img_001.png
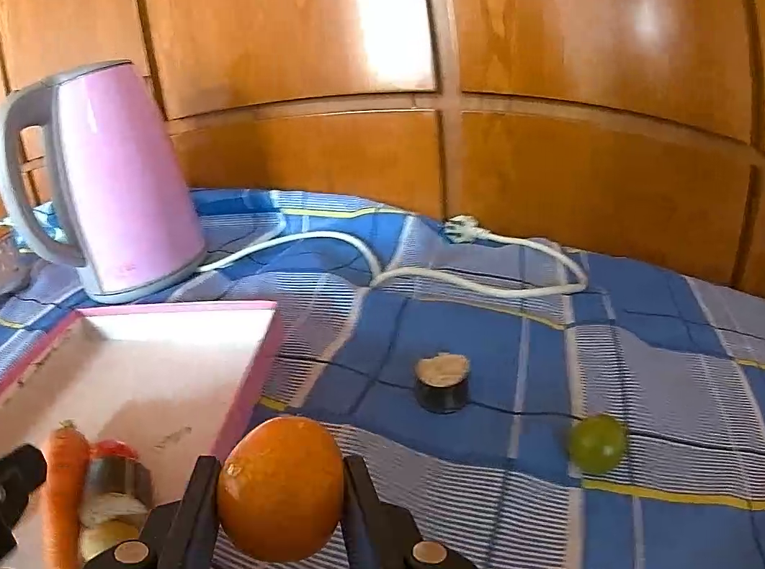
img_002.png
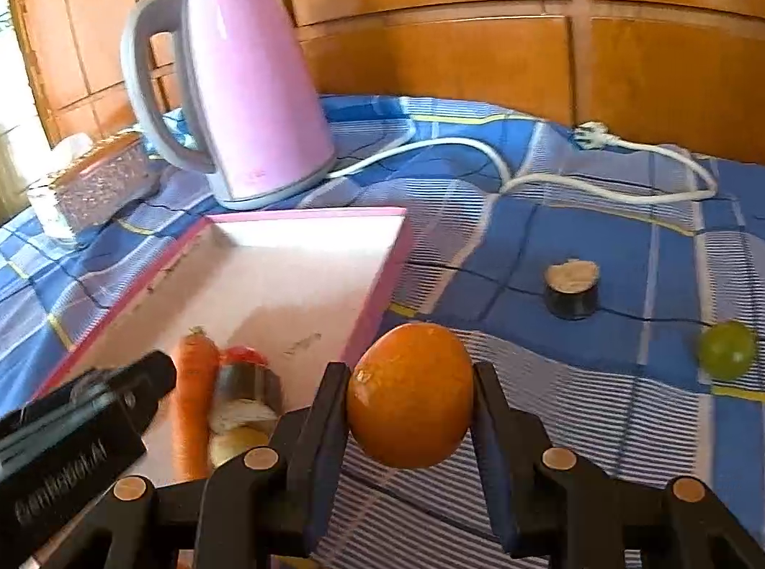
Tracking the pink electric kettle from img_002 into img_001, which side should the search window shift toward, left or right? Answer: left
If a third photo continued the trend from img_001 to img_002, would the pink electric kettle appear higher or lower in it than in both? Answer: higher
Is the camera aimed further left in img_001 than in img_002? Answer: no
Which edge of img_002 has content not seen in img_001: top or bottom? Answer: bottom
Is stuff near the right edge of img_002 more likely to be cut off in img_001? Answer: no
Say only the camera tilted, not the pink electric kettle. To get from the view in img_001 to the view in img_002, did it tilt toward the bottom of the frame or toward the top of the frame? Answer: toward the bottom of the frame
